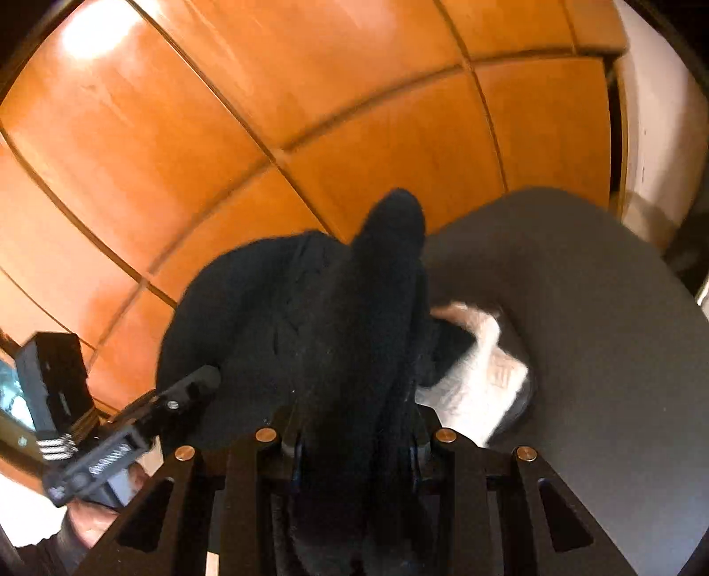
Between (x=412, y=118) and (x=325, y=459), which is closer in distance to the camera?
(x=325, y=459)

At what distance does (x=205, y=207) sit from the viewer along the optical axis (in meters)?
0.38

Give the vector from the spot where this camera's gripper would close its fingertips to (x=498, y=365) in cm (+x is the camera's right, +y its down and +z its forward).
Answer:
(12.1, 1.0, 7.7)

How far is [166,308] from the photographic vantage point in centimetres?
48.7

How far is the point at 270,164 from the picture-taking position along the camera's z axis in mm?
363

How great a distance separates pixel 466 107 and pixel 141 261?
654 millimetres

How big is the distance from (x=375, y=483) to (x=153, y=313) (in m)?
0.61

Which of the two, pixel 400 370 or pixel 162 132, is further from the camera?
pixel 162 132

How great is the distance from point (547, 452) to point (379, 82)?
1.612 ft

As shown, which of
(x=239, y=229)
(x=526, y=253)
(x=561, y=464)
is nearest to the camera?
(x=561, y=464)

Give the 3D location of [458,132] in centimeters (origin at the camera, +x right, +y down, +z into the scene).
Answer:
(18.3, -31.3, 37.9)

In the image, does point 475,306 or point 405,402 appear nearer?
point 405,402

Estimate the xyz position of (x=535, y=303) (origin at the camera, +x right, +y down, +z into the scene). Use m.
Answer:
(0.181, -0.007, 0.230)

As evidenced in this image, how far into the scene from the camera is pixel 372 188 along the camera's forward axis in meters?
0.43

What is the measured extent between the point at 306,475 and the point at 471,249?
1.028 ft

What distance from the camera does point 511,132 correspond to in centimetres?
38.3

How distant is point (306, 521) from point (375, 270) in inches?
3.49

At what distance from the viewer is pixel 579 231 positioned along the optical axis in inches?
9.22

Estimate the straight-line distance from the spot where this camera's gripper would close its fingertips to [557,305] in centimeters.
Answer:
22.1

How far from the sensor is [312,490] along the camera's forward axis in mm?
69

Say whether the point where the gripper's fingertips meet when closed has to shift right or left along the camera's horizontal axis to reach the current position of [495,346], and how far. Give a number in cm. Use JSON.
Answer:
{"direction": "right", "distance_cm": 12.4}

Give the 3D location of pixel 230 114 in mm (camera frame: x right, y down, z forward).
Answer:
(-178, -281, 286)

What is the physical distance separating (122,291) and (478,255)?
65.4 cm

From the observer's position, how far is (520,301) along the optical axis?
0.24 metres

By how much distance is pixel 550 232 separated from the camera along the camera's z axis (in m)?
0.26

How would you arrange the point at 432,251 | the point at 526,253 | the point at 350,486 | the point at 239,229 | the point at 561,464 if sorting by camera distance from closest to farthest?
the point at 350,486, the point at 561,464, the point at 526,253, the point at 432,251, the point at 239,229

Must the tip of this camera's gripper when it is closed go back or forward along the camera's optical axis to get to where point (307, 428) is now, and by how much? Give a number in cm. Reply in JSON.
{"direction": "back", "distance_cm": 5.1}
